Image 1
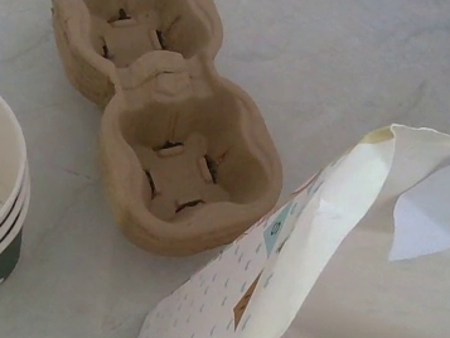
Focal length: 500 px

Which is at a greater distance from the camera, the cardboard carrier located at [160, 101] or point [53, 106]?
Point [53, 106] is farther.
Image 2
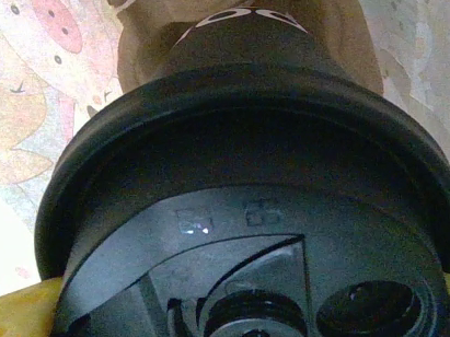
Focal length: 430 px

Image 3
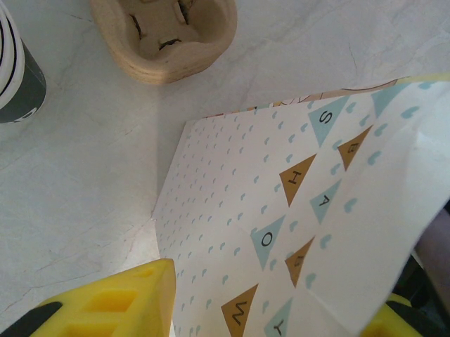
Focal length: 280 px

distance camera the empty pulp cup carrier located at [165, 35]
Estimated at 9.7 inches.
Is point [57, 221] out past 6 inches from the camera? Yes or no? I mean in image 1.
yes
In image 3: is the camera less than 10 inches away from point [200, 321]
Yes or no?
yes
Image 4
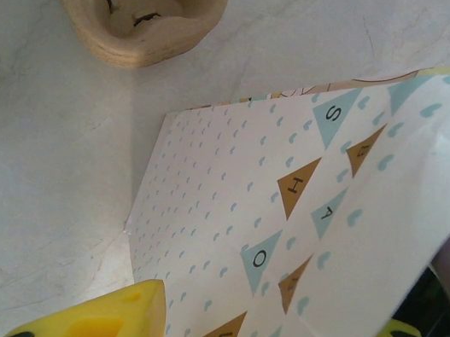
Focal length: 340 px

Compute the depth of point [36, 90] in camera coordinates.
I'd estimate 10.1 inches.
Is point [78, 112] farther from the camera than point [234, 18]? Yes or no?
no
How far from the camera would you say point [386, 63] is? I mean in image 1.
It's 19.8 inches away.
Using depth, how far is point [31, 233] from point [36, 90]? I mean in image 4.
About 4.5 inches, straight-line.
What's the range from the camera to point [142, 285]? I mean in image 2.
2.8 inches from the camera.
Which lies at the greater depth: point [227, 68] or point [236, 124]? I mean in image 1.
It's point [227, 68].
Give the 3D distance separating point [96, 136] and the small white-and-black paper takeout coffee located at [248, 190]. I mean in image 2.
About 1.1 inches, straight-line.
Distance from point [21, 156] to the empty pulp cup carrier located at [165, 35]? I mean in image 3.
Around 6.7 inches, point to point.
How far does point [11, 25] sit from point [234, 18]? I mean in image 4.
Around 7.3 inches.
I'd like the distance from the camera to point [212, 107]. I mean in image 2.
I'd estimate 2.8 inches.
